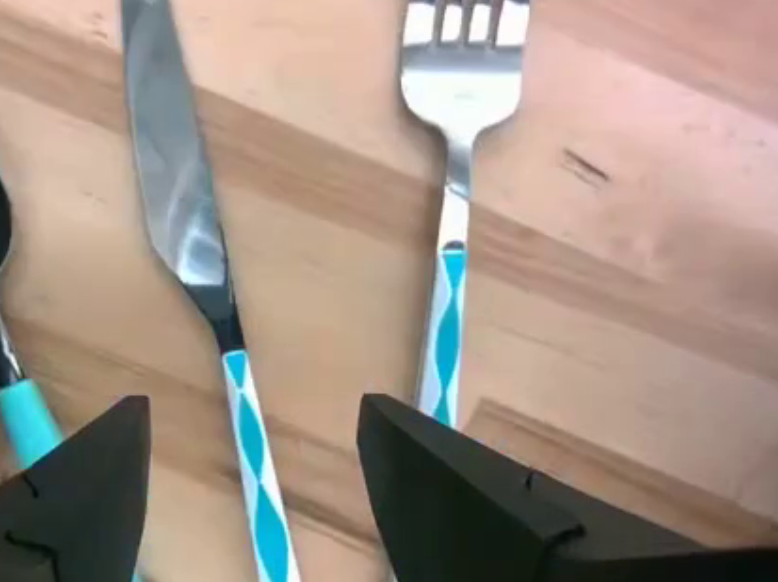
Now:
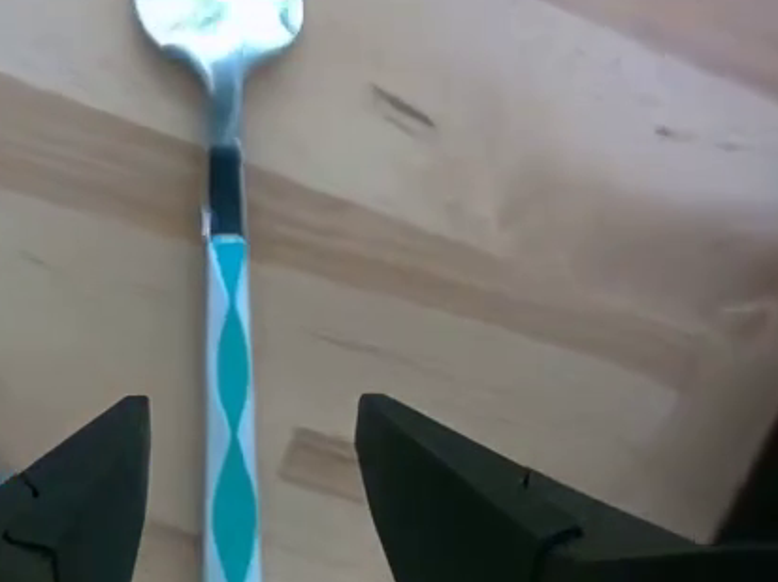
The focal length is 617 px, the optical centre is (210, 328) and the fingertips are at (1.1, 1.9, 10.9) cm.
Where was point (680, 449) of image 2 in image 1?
out of view
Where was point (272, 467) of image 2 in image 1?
[462, 424]
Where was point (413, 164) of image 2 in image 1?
[590, 208]
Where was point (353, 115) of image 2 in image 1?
[548, 170]
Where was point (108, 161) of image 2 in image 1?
[367, 192]
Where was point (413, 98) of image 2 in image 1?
[595, 160]
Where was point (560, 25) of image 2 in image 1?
[717, 113]
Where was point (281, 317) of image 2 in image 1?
[480, 312]
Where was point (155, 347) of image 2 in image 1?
[384, 327]
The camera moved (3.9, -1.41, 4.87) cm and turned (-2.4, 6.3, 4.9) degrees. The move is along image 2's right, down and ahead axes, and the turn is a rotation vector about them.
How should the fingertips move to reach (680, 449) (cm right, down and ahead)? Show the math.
Match in image 1: out of view, so can't triangulate
Estimated depth ≈ 12.7 cm
Right of the camera = (x - centre x) × depth / focal length = (680 - 210) × 12.7 / 617 = 9.7 cm
Down from the camera = (y - centre y) × depth / focal length = (449 - 328) × 12.7 / 617 = 2.5 cm
From the fingertips = (right, down, depth) - fingertips = (9.7, 2.5, 12.7) - (1.1, 1.9, 10.9) = (8.6, 0.6, 1.8) cm
Is that point where the fingertips would close? no
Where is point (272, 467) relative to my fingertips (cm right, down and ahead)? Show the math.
Match in image 1: (462, 424)
Lens distortion: small
Corrected for the turn = (462, 424) rotated by (2.4, -6.3, -4.9) degrees = (391, 377)
Disparity in x = 391 - 272 = 119 px
Pixels from centre = 391 - 210 = 181 px
Depth = (focal length × move right - pixels from centre × move ahead) / disparity = (617 × 3.9 - 181 × 4.87) / 119 = (2406.3 - 881.47) / 119 = 1524.83 / 119 = 12.8 cm
Right of the camera = (x - centre x) × depth / focal length = (272 - 210) × 12.8 / 617 = 1.3 cm
Down from the camera = (y - centre y) × depth / focal length = (467 - 328) × 12.8 / 617 = 2.9 cm
From the fingertips = (right, down, depth) - fingertips = (1.3, 2.9, 12.8) - (1.1, 1.9, 10.9) = (0.2, 1.0, 1.9) cm
Is that point where the fingertips would close? maybe
